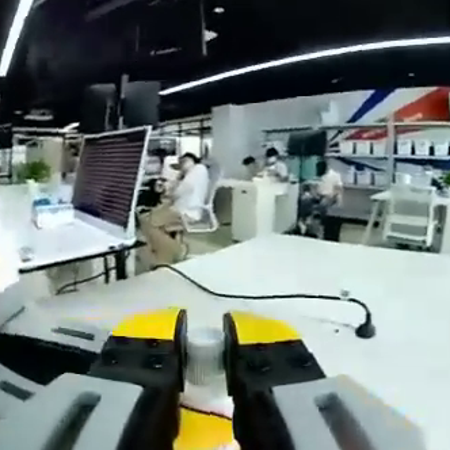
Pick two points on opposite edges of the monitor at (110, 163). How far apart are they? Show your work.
Real size ≈ 22.0 cm
Opposite edges: (100, 218), (117, 131)
Apparent size = √((117 - 100)² + (218 - 131)²) = 89 px
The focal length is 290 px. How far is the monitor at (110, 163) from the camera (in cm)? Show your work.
Distance from the camera = focal length · real size / apparent size = 290 · 22.0 / 89 = 71.7 cm
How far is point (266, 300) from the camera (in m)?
0.56
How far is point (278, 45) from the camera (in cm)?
366.2
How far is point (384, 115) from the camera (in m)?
4.24
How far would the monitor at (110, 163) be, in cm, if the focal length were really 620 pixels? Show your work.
Distance from the camera = focal length · real size / apparent size = 620 · 22.0 / 89 = 153.3 cm
